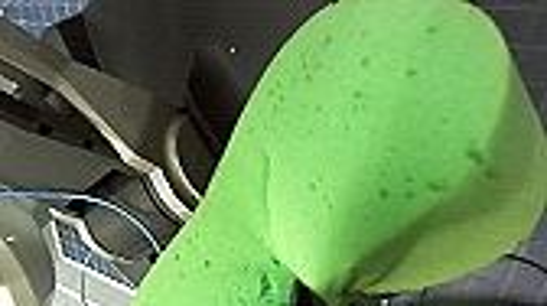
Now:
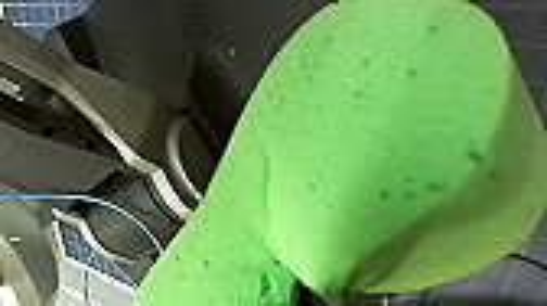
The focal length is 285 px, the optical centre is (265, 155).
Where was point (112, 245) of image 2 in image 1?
[109, 245]
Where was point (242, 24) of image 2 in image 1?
[242, 23]
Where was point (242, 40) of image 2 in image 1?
[242, 40]
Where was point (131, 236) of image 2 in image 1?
[129, 236]
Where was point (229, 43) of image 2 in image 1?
[229, 43]
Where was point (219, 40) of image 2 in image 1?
[219, 40]
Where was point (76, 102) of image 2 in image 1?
[72, 99]
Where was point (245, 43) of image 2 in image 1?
[245, 43]
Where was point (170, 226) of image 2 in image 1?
[169, 226]
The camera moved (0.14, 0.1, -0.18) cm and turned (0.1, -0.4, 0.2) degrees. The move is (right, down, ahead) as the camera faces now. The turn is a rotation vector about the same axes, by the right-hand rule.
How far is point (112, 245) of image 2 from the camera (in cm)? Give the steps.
Match in image 1: (109, 245)
Lens distortion: small
With the camera's turn undone = (109, 245) rotated by (-0.1, 0.4, -0.2) degrees = (112, 246)
Disparity in y = 246 - 245 = 1 px, too small to triangulate
Estimated depth ≈ 30.5 cm
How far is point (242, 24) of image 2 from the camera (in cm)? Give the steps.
Match in image 1: (242, 23)
Lens distortion: small
With the camera's turn undone = (242, 23) rotated by (-0.1, 0.4, -0.2) degrees = (244, 24)
Disparity in x = 244 - 242 = 2 px, too small to triangulate
Estimated depth ≈ 27.1 cm
